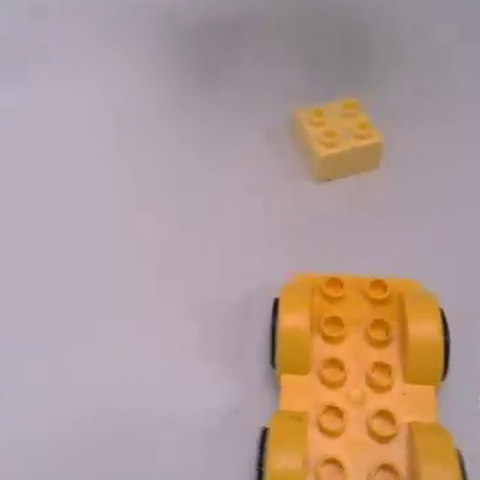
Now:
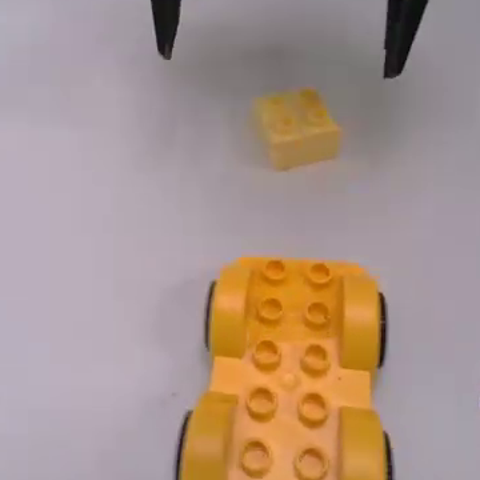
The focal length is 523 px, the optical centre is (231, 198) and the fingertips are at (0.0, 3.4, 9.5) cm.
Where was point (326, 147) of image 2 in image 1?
[369, 158]
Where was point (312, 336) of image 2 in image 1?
[376, 353]
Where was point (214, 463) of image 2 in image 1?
[295, 478]
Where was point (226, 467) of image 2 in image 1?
out of view
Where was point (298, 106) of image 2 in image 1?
[340, 117]
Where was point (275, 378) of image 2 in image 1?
[343, 395]
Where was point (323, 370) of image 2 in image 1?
[388, 385]
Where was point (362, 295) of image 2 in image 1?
[423, 311]
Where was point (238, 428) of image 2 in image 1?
[311, 444]
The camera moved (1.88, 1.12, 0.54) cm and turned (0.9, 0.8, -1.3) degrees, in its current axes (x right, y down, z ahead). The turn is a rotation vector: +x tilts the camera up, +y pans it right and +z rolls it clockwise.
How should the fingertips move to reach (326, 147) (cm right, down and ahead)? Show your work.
Same point in image 1: (369, 158)
Lens distortion: small
Without the rotation = (369, 158) rotated by (-0.9, -0.8, 1.3) degrees = (362, 169)
Shift in x = 362 - 326 = 36 px
Pixels from centre = 362 - 231 = 131 px
Depth = (focal length · move right - pixels from centre · move ahead) / shift = (523 · 1.88 - 131 · 0.54) / 36 = (983.24 - 70.74) / 36 = 912.5 / 36 = 25.3 cm
Right of the camera = (x - centre x) · depth / focal length = (326 - 231) · 25.3 / 523 = 4.6 cm
Down from the camera = (y - centre y) · depth / focal length = (147 - 198) · 25.3 / 523 = -2.5 cm
From the fingertips = (right, down, depth) - fingertips = (4.6, -2.5, 25.3) - (0.0, 3.4, 9.5) = (4.6, -5.9, 15.8) cm
Between the fingers? no
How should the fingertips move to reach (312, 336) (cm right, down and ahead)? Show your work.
Same point in image 1: (376, 353)
Lens distortion: small
Without the rotation = (376, 353) rotated by (-0.9, -0.8, 1.3) degrees = (365, 365)
Shift in x = 365 - 312 = 53 px
Pixels from centre = 365 - 231 = 134 px
Depth = (focal length · move right - pixels from centre · move ahead) / shift = (523 · 1.88 - 134 · 0.54) / 53 = (983.24 - 72.36) / 53 = 910.88 / 53 = 17.2 cm
Right of the camera = (x - centre x) · depth / focal length = (312 - 231) · 17.2 / 523 = 2.7 cm
Down from the camera = (y - centre y) · depth / focal length = (336 - 198) · 17.2 / 523 = 4.5 cm
From the fingertips = (right, down, depth) - fingertips = (2.7, 4.5, 17.2) - (0.0, 3.4, 9.5) = (2.7, 1.1, 7.7) cm
Between the fingers? no
